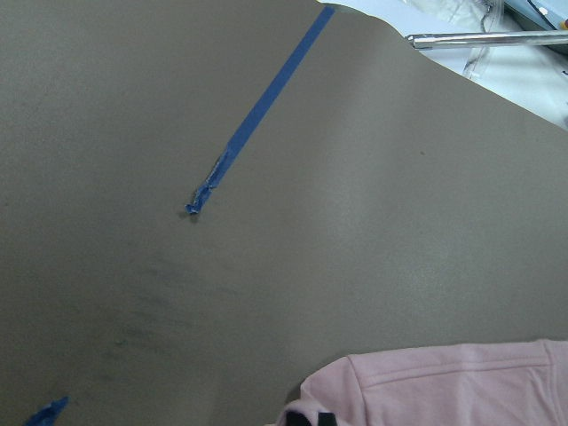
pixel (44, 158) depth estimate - 234 mm
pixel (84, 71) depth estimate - 271 mm
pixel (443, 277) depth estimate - 263 mm
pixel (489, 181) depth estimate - 318 mm
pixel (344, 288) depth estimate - 241 mm
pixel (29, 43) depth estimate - 270 mm
